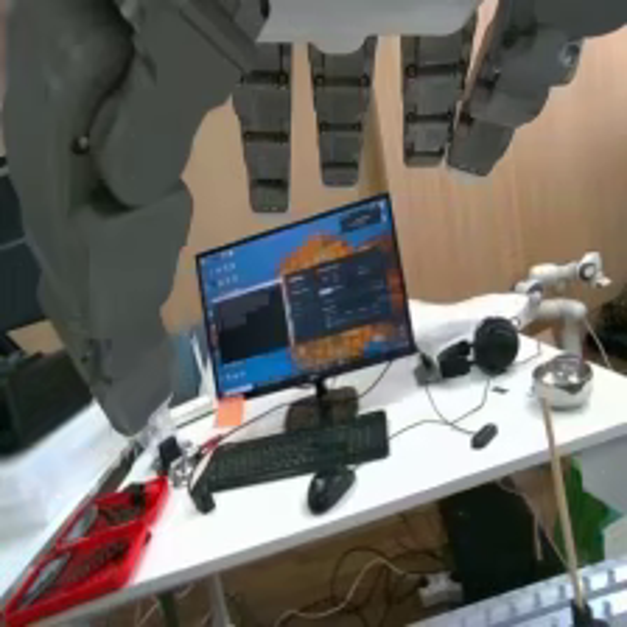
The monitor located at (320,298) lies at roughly 102 centimeters from the camera.
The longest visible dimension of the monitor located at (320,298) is 54 centimeters.
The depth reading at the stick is 29 centimeters.
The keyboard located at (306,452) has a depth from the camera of 86 centimeters.
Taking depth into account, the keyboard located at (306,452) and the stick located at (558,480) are 62 centimeters apart.
